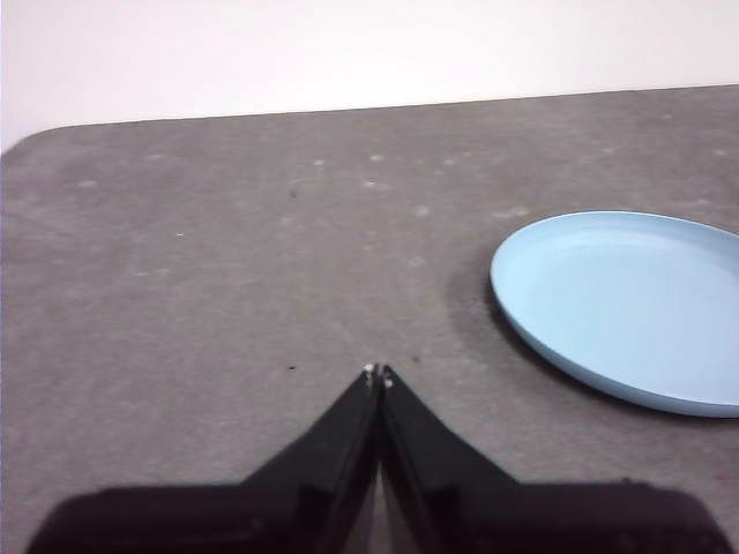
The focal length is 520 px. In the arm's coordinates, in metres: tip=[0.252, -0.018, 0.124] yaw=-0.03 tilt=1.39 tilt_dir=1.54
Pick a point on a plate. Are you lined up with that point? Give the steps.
Plate: at (629, 305)
Where the gripper would land if lowered straight down: below the image
Gap right in the image ≈ 0.161 m
Gap up in the image ≈ 0.184 m
Image right, in the arm's axes = (cos(yaw), sin(yaw)) = (cos(-0.03), sin(-0.03)) = (1.000, -0.030)
Image up, in the arm's axes = (-sin(yaw), cos(yaw)) = (0.030, 1.000)
Move = gap right * image right + gap up * image up = 0.161 * (1.000, -0.030) + 0.184 * (0.030, 1.000) = (0.167, 0.179) m
Target = tip + move = (0.252, -0.018) + (0.167, 0.179) = (0.419, 0.161) m
Length of the move = sqrt(0.167^2 + 0.179^2) = 0.245 m
Lined up (within 0.02 m)? 0.245 >= 0.02, so no
